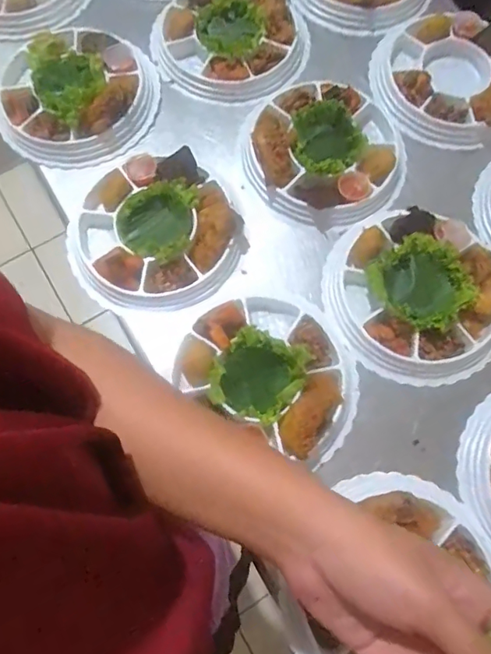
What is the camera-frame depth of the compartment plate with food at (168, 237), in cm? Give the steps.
Edge pixels: (68, 236), (245, 236)
True size parallel to the image plane ~ 22.1 cm
Apparent size = 245 - 68 = 177 px
Focal length ~ 490 px
Depth = focal length * true size / apparent size = 490 * 22.1 / 177 = 61.2 cm
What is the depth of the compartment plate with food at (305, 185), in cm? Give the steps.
Edge pixels: (240, 156), (406, 156)
True size parallel to the image plane ~ 22.4 cm
Apparent size = 406 - 240 = 166 px
Depth = focal length * true size / apparent size = 490 * 22.4 / 166 = 66.1 cm
